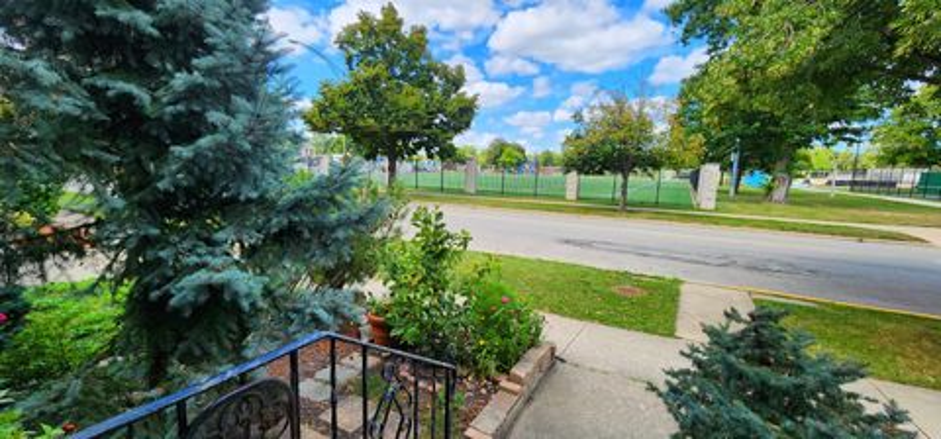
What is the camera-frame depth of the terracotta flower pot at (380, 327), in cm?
368.9
